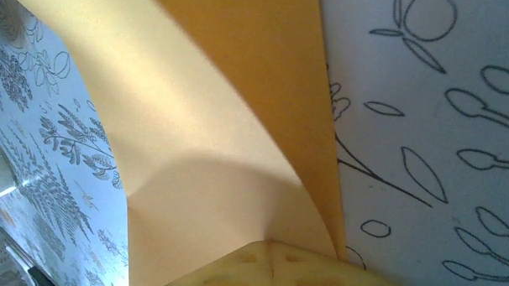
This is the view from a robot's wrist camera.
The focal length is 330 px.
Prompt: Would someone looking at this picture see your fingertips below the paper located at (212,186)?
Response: yes

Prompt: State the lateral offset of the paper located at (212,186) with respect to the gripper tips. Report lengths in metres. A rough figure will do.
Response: left: 0.02

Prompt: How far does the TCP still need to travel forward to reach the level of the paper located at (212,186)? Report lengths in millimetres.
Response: 8

